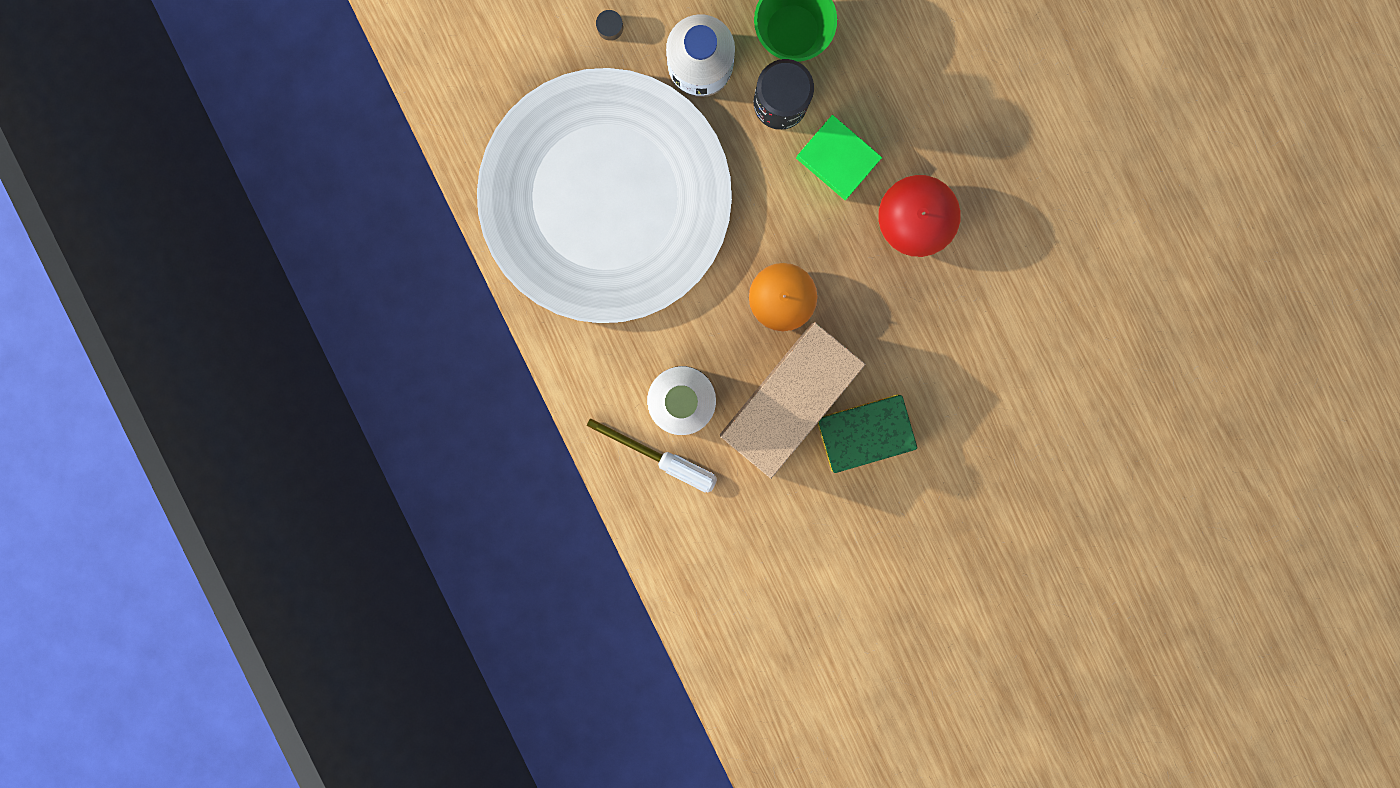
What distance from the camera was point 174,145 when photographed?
2.806 m

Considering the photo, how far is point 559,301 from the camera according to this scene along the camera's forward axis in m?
2.245

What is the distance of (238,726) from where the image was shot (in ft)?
10.435

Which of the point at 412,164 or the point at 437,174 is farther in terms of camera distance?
the point at 412,164

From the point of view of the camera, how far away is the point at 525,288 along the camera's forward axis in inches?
88.26

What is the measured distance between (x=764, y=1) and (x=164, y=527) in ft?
4.530

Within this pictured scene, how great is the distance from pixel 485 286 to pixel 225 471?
975mm

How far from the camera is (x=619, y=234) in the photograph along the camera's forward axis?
226.0 cm

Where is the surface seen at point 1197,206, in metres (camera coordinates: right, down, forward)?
(0.487, -0.184, 2.264)

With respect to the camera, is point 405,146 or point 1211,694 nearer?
point 1211,694

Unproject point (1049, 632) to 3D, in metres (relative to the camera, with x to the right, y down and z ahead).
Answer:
(0.343, 0.234, 2.271)

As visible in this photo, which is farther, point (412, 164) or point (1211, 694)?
point (412, 164)

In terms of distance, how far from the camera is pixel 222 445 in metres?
2.277

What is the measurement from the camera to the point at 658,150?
2.259 metres

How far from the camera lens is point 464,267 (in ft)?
10.400

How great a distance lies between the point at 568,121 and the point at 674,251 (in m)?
0.164
